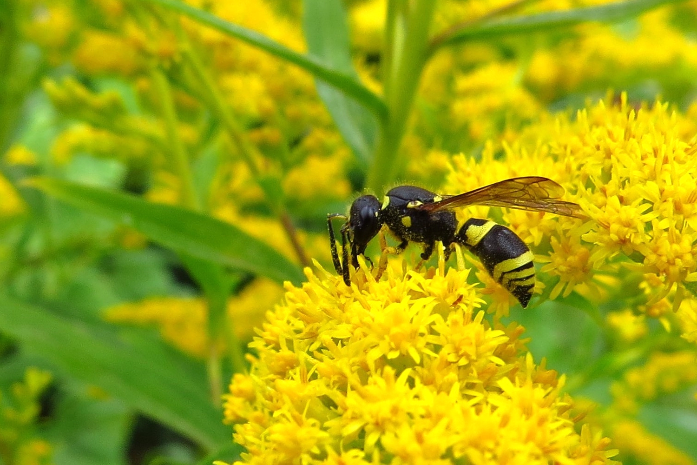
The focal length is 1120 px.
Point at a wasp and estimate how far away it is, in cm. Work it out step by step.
Pixel: (444, 229)
Opposite edges: (329, 229), (584, 216)
Span in pixels = sqrt((584 - 329)^2 + (229 - 216)^2) = 255 px
Real span: about 1.4 cm
Depth = focal length * real span / span in pixels = 1120 * 1.4 / 255 = 6.1 cm
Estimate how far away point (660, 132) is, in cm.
6.1
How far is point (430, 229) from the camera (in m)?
0.065
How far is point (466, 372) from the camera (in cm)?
5.3
